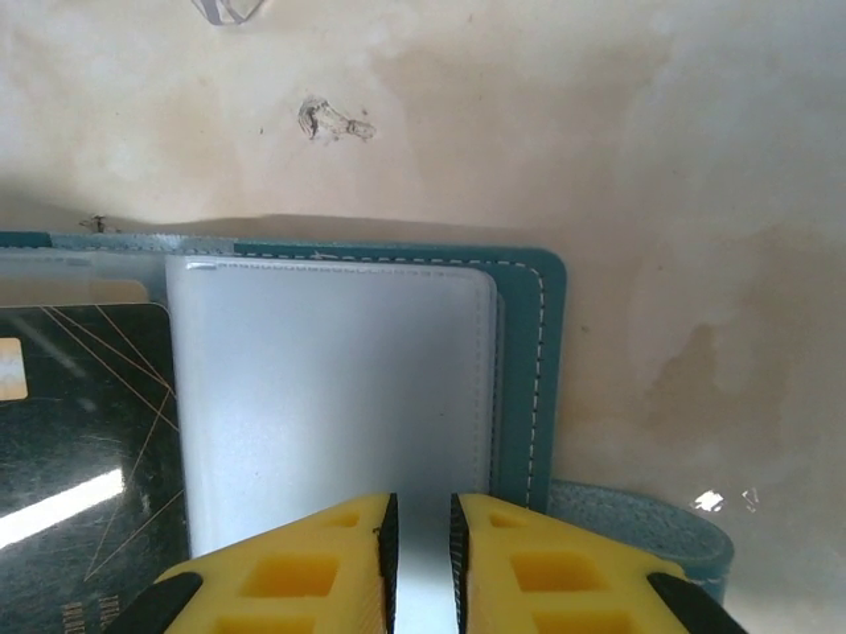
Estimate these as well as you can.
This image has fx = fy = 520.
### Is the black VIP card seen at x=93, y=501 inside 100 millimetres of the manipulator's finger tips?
Yep.

